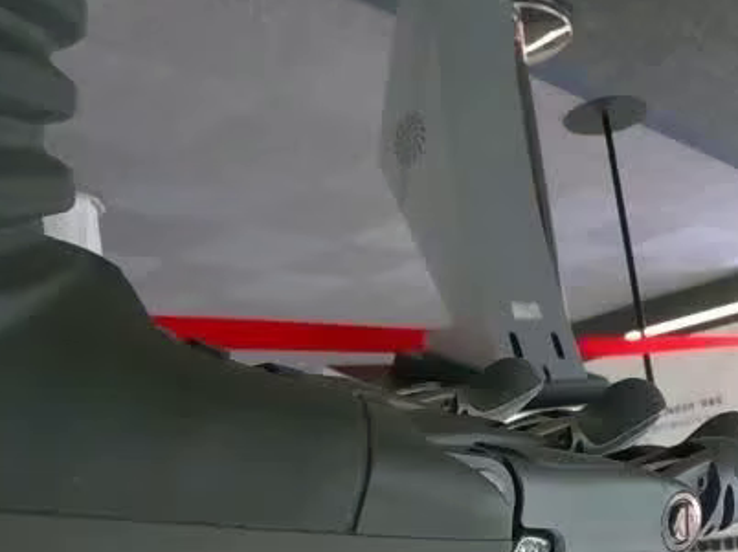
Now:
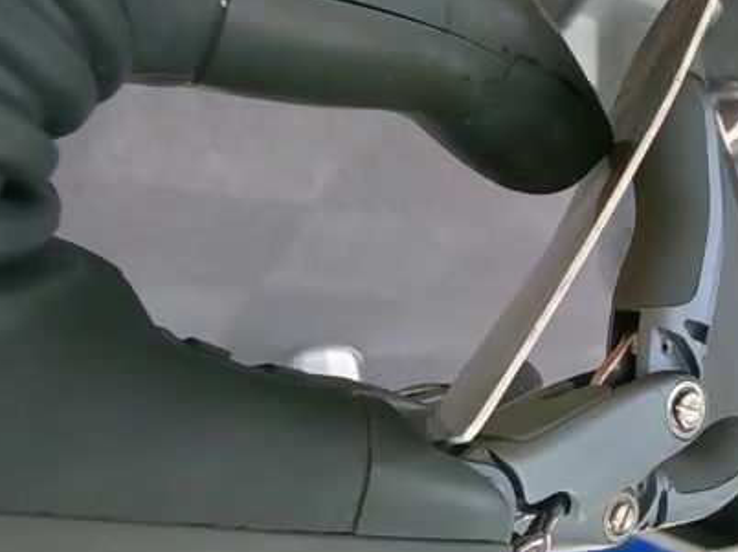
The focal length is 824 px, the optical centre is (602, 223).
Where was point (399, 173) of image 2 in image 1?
[174, 18]
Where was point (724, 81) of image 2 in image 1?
out of view
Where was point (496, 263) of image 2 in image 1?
[271, 132]
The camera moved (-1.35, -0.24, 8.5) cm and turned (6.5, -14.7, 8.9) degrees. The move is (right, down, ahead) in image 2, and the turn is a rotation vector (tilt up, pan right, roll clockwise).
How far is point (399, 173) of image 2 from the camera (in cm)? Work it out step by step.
In image 1: (174, 18)
Lens distortion: small
Without the rotation = (174, 18) rotated by (-6.5, 14.7, -8.9) degrees = (404, 175)
Disparity in x = 404 - 399 = 5 px, too small to triangulate
Depth ≈ 217.0 cm
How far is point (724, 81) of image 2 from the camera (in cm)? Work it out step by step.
In image 1: out of view, so can't triangulate
Depth ≈ 215.2 cm
